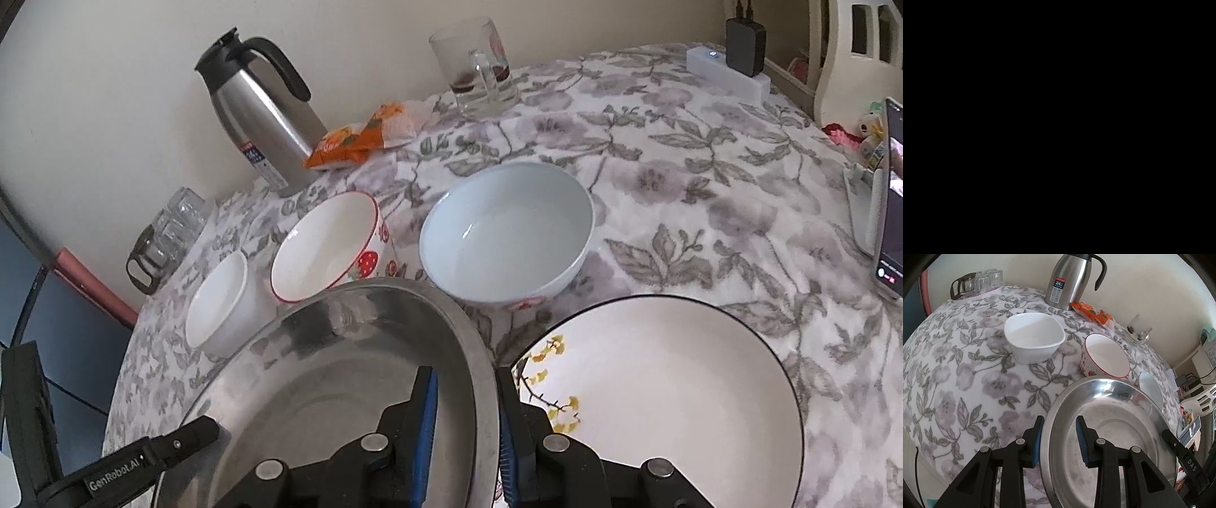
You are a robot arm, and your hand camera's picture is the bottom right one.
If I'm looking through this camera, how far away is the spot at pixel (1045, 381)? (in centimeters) 22.6 cm
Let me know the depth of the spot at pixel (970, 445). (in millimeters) 140 mm
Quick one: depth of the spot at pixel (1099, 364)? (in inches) 11.0 in
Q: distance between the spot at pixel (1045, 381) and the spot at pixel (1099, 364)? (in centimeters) 14.5 cm
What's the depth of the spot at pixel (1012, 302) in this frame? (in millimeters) 318 mm
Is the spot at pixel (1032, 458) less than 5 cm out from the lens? no
